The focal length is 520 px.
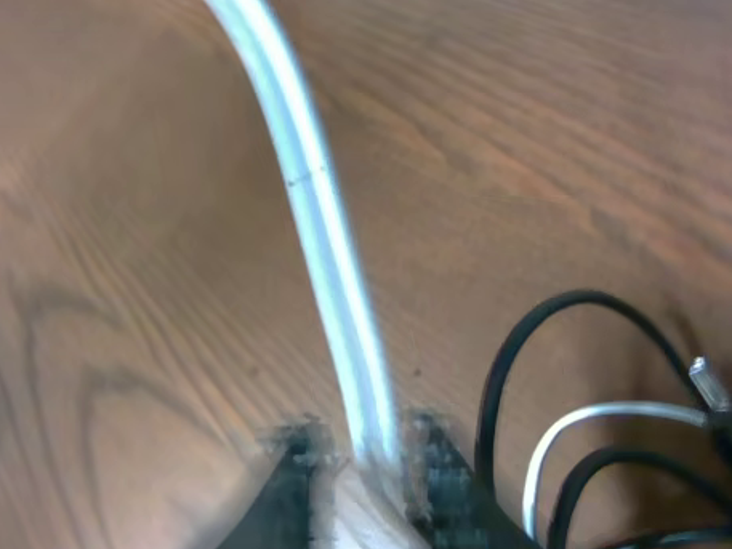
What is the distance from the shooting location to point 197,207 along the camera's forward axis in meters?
0.33

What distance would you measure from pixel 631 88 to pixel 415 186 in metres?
0.12

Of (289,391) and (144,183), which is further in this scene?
(144,183)

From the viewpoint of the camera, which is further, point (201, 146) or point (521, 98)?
point (201, 146)

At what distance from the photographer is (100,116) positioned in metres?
0.41

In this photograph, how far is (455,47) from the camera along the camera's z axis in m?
0.31

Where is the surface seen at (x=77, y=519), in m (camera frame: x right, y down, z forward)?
(-0.145, 0.123, 0.255)

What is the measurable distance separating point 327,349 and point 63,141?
12.04 inches

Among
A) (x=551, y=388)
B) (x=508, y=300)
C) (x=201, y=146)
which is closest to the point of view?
(x=551, y=388)

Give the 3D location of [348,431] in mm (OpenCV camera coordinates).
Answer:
(-8, 70, 232)

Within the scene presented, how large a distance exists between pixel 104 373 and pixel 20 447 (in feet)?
0.21

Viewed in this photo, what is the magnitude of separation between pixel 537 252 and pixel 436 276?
1.86 inches

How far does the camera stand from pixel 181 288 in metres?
0.30

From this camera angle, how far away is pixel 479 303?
0.782 ft

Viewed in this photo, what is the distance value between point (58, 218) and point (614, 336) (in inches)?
14.28

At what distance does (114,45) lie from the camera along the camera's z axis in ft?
1.47

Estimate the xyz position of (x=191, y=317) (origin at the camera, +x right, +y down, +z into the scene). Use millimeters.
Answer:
(-97, 24, 287)

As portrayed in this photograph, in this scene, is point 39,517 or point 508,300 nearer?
point 508,300

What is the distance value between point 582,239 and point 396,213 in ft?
0.30

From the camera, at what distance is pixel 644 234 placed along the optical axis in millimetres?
228

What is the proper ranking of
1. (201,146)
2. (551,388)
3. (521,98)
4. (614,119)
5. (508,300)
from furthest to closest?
(201,146)
(521,98)
(614,119)
(508,300)
(551,388)

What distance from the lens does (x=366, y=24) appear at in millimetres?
349

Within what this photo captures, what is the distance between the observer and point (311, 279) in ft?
0.90
